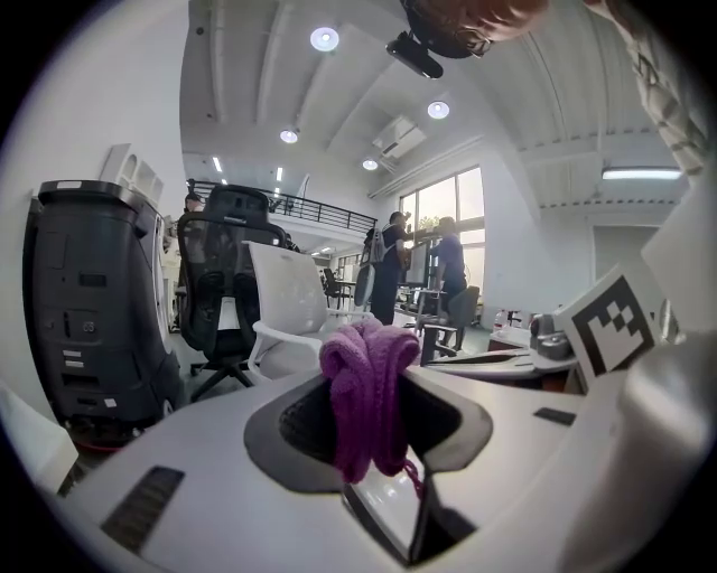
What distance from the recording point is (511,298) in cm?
290.6

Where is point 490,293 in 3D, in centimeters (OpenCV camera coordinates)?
(294.2, 15.6, 332.2)

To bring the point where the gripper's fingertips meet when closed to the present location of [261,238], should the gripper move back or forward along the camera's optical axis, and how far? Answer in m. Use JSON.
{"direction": "forward", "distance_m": 0.597}

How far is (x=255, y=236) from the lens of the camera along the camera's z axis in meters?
0.68

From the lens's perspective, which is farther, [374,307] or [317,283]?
[374,307]

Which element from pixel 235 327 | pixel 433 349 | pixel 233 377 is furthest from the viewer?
pixel 233 377

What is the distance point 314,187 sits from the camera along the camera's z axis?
5414mm

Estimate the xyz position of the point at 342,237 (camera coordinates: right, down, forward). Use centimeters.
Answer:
(-66.0, -175.0, 586.6)

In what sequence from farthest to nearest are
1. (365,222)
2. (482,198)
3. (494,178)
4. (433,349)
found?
1. (365,222)
2. (482,198)
3. (494,178)
4. (433,349)

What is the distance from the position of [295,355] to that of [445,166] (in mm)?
5831

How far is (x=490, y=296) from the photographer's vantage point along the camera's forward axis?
3322 mm

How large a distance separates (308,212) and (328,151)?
7.598 ft

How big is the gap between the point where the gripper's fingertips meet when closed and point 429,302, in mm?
2058

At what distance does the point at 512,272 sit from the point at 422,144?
4399mm

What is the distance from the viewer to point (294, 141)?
370.3 centimetres

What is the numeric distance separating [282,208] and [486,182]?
6027mm

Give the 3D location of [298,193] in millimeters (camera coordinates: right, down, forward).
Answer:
(-2272, -3439, 5530)

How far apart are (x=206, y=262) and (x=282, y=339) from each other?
544 millimetres

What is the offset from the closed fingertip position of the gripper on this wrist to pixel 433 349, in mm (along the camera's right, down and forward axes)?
(217, 143, 378)

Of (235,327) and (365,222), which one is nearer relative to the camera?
(235,327)

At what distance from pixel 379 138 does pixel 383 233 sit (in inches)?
174.01

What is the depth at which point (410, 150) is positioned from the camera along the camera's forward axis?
4.46m

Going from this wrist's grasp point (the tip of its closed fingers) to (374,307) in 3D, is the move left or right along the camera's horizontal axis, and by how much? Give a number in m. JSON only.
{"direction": "right", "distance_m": 0.138}

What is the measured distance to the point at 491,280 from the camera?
330.4 cm

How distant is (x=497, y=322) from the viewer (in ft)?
7.96

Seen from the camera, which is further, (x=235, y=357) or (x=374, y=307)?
(x=374, y=307)

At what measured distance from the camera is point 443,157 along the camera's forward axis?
11.942ft
